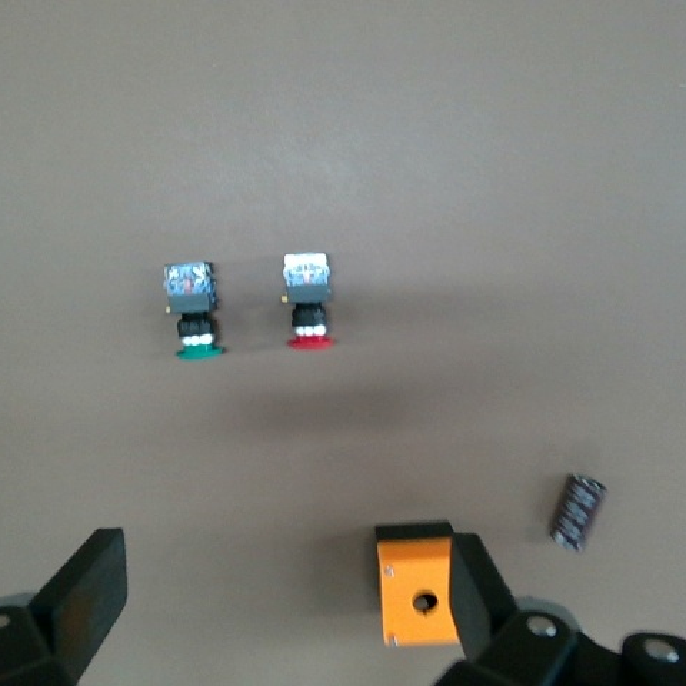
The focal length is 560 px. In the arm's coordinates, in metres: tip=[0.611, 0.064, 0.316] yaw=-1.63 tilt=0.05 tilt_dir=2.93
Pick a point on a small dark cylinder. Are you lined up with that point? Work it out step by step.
Small dark cylinder: at (578, 510)
Where the gripper would land: (316, 353)
Offset right in the image ≈ 0.231 m
Offset up in the image ≈ -0.143 m
Image right, in the arm's axes = (cos(yaw), sin(yaw)) = (cos(-1.63), sin(-1.63)) = (-0.059, -0.998)
Image up, in the arm's axes = (-sin(yaw), cos(yaw)) = (0.998, -0.059)
Move = offset right · image right + offset up · image up = 0.231 · (-0.059, -0.998) + (-0.143) · (0.998, -0.059) = (-0.156, -0.222) m
Goal = tip + move = (0.611, 0.064) + (-0.156, -0.222) = (0.455, -0.158) m
Length of the move = √((-0.156)² + (-0.222)²) = 0.271 m
Lined up (within 0.02 m)? 0.271 ≥ 0.02, so no
